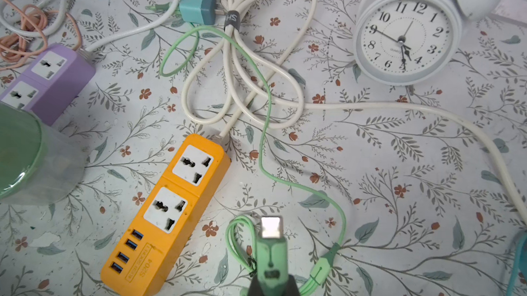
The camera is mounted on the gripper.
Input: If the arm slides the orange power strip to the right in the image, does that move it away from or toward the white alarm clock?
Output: toward
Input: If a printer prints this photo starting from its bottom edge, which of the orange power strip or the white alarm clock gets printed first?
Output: the orange power strip
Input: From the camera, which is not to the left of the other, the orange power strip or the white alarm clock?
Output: the white alarm clock
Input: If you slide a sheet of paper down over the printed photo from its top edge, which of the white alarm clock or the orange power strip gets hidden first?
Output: the white alarm clock
